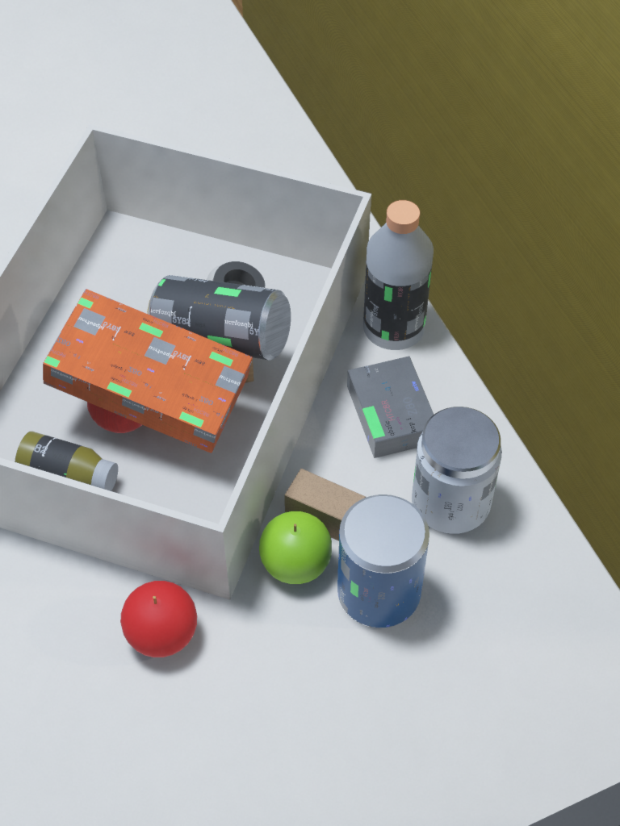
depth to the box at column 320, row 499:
1.2 m.
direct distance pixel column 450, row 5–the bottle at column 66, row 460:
0.9 m.
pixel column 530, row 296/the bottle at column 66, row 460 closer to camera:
The bottle at column 66, row 460.
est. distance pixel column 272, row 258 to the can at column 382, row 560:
0.4 m.
